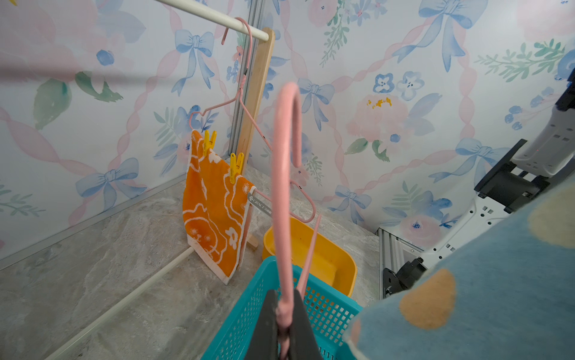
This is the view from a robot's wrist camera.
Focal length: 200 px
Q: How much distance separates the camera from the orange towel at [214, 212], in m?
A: 0.438m
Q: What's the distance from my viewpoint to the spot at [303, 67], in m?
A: 0.721m
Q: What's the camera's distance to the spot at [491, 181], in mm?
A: 427mm
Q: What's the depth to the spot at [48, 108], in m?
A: 0.355m
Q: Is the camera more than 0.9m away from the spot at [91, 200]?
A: no
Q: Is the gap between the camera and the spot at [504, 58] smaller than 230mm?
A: no
